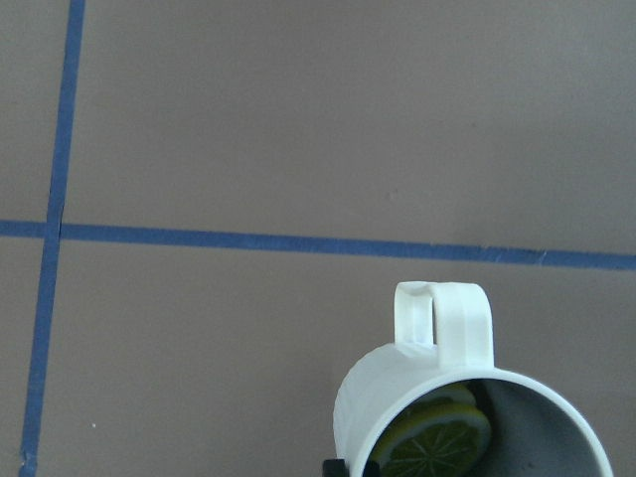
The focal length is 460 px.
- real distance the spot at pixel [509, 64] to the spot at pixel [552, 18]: 4.5 cm.
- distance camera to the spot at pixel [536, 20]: 30.8 cm.
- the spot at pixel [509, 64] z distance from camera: 30.5 cm.
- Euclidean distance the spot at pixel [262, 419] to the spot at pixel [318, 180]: 15.1 cm.
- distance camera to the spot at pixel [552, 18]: 30.9 cm.
